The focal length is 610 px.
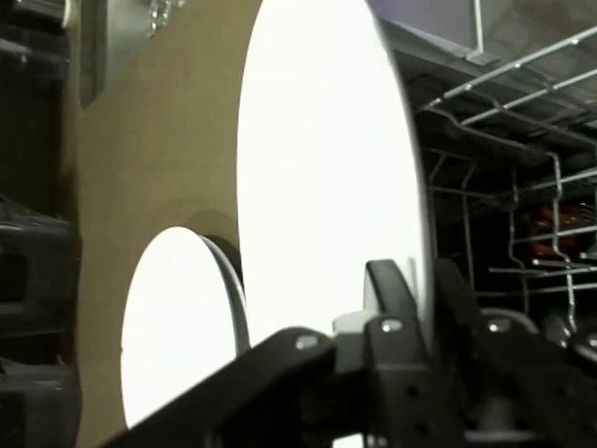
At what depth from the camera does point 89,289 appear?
0.733 m

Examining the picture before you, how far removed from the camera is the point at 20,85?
926 millimetres

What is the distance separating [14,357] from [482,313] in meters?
0.789

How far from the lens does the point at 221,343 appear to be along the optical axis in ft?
1.238

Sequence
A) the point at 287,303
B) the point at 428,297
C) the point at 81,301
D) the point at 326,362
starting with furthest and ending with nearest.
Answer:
1. the point at 81,301
2. the point at 287,303
3. the point at 428,297
4. the point at 326,362

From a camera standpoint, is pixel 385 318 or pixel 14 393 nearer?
pixel 385 318

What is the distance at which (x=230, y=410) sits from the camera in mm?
101

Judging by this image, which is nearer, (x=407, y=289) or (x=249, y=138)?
(x=407, y=289)

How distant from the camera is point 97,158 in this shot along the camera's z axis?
73.8 cm

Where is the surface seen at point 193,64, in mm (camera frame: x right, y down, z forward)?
(-88, -134, 517)

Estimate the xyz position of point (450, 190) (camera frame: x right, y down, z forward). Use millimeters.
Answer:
(150, -33, 599)

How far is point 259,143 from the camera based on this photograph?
0.979 ft

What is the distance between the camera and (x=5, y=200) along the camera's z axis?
732mm

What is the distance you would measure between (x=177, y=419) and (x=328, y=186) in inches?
6.63

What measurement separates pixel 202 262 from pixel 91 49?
1.857ft

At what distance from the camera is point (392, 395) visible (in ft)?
0.321

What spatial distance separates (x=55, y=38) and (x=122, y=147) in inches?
14.10
